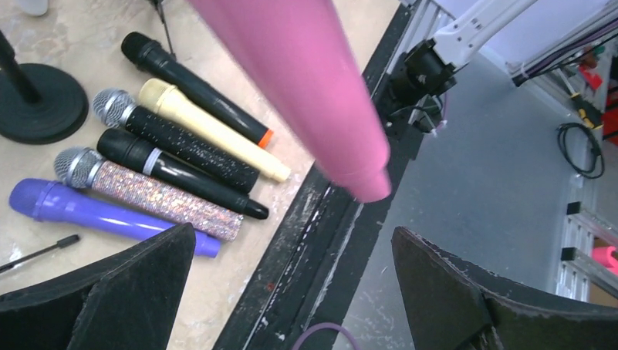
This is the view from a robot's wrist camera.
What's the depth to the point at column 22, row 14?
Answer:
Roughly 45.2 centimetres
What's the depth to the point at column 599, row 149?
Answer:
Roughly 80.8 centimetres
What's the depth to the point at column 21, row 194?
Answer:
Roughly 35.7 centimetres
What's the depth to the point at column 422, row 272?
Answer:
Roughly 10.9 centimetres
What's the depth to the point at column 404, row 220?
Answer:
Roughly 57.0 centimetres
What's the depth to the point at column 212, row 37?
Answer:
Roughly 54.6 centimetres
